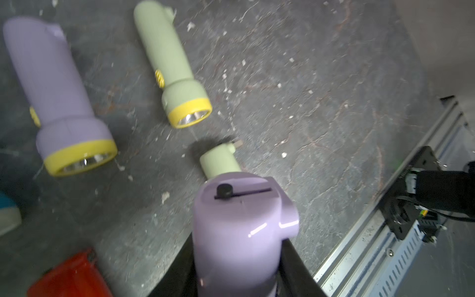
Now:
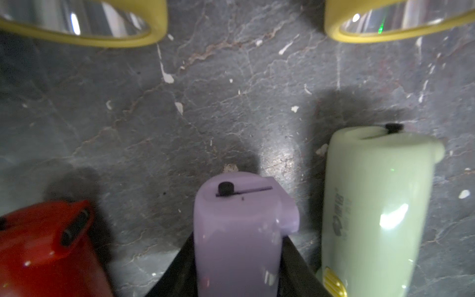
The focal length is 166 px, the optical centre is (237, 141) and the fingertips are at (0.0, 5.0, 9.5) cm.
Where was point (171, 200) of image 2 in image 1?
[139, 227]
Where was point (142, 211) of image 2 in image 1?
[125, 242]
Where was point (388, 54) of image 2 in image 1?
[210, 121]
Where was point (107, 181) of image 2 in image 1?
[101, 232]
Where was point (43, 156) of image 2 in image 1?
[63, 234]
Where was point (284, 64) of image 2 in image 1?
[170, 142]
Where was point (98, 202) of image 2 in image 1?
[97, 248]
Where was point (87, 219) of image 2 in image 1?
[94, 257]
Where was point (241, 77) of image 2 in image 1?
[154, 154]
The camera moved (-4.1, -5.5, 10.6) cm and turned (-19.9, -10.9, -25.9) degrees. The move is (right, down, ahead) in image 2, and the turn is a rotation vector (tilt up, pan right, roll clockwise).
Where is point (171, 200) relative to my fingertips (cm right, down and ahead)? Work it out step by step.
Same point in image 1: (139, 227)
Lens distortion: small
Corrected for the turn = (139, 227) rotated by (19.9, 10.9, 25.9) degrees = (171, 124)
Parallax in y = 124 − 200 = -76 px
Pixels from centre = 124 − 141 = -17 px
Depth = (focal length × move down − pixels from centre × move ahead) / parallax = (166 × (-5.5) − (-17) × 10.6) / (-76) = (-913 − (-180.2)) / (-76) = -732.8 / (-76) = 9.6 cm
Right of the camera ≈ -3.8 cm
Down from the camera ≈ 3.2 cm
From the fingertips = (right, down, depth) − fingertips = (-3.8, 3.2, 9.6) − (0.0, 5.0, 9.5) = (-3.8, -1.8, 0.1) cm
Would closing now pinch that exact spot? maybe
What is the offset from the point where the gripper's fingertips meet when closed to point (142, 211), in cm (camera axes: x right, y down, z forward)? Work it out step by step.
Same point in image 1: (125, 242)
Lens distortion: small
Corrected for the turn = (125, 242) rotated by (19.9, 10.9, 25.9) degrees = (158, 130)
Parallax in y = 130 − 211 = -81 px
Pixels from centre = 130 − 141 = -11 px
Depth = (focal length × move down − pixels from centre × move ahead) / parallax = (166 × (-5.5) − (-11) × 10.6) / (-81) = (-913 − (-116.6)) / (-81) = -796.4 / (-81) = 9.8 cm
Right of the camera ≈ -5.6 cm
Down from the camera ≈ 3.9 cm
From the fingertips = (right, down, depth) − fingertips = (-5.6, 3.9, 9.8) − (0.0, 5.0, 9.5) = (-5.6, -1.1, 0.3) cm
Would closing now pinch that exact spot? no
